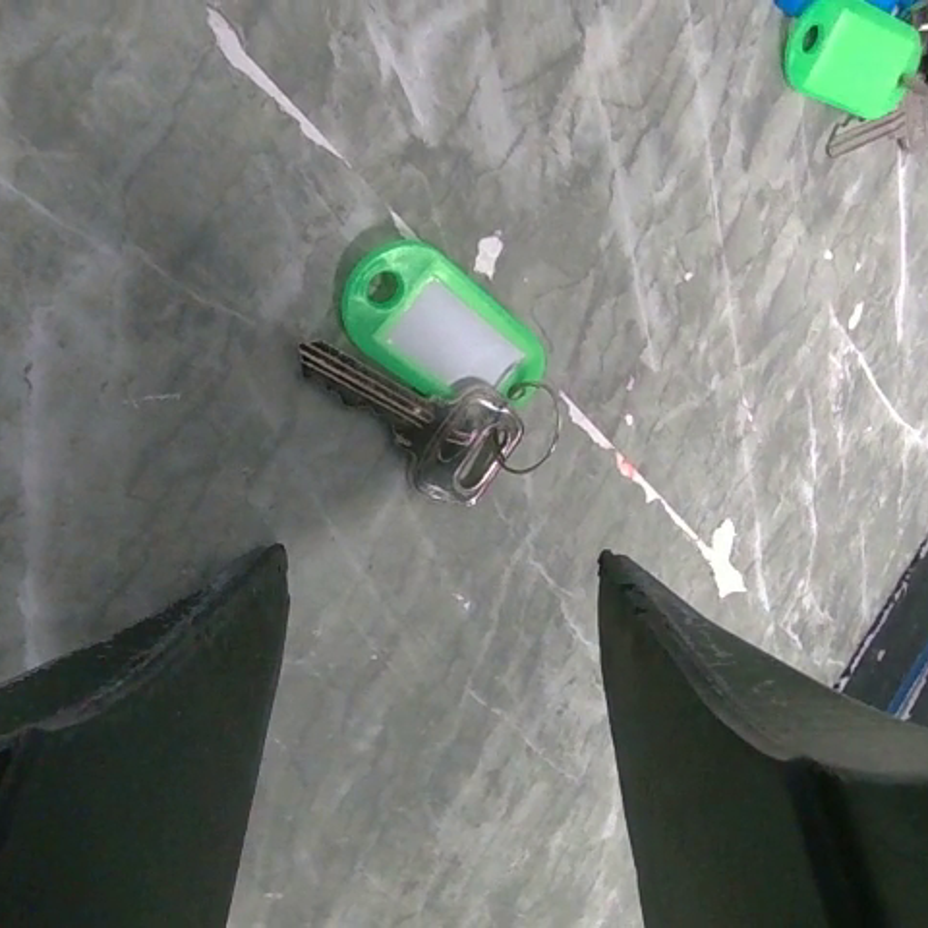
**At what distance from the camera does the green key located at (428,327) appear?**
Approximately 15.2 cm.

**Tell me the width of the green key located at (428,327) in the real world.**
Something like 2.2 cm.

